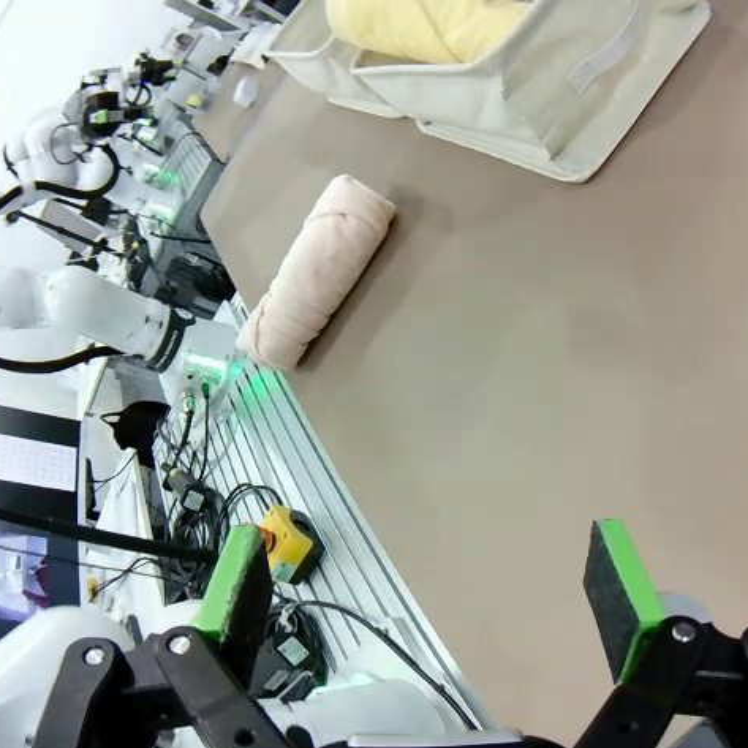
[request] How much is the width of the cream towel at pixel (339, 238)?
[reply] 7.2cm
[request] Identify whichever of the cream towel at pixel (339, 238) and the yellow towel at pixel (421, 30) lies farther from the camera.
[reply] the cream towel
[request] need distance the yellow towel at pixel (421, 30) to the cream towel at pixel (339, 238)
[reply] 21.3cm
[request] What length does the cream towel at pixel (339, 238) have?
[reply] 21.1cm
